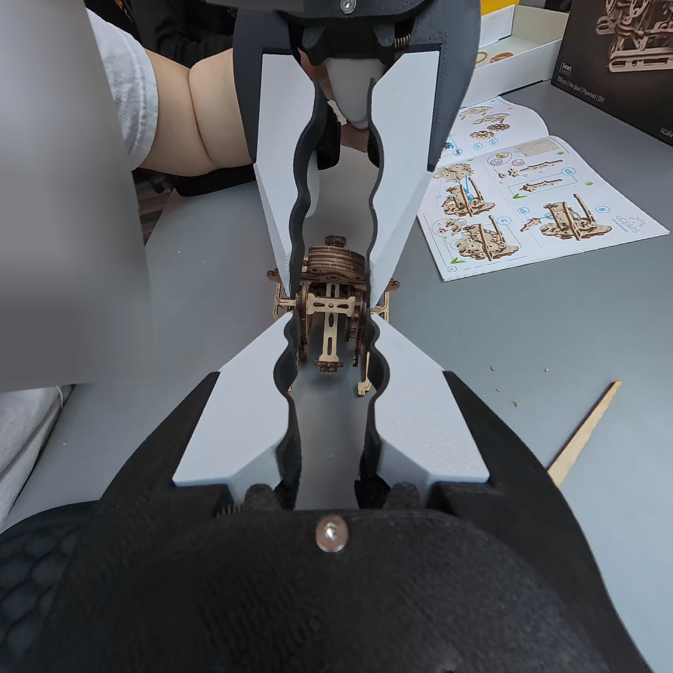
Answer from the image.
- What is the distance between the wide grey table located at [528, 327] and the dark printed cardboard box located at [626, 47], measured point to point? Measure in mm.
- 277 millimeters
- i need the depth for the point at [459, 96]
Measure in mm.
- 108 millimeters
- Determine whether the dark printed cardboard box located at [626, 47] or the wide grey table located at [528, 327] is closer to the camera.
- the wide grey table
- Tell me the distance from the viewpoint to the point at [148, 492]. Measure in mm.
- 60 millimeters
- what is distance between the point at [148, 492] and the point at [575, 480]
Measure in mm.
- 164 millimeters
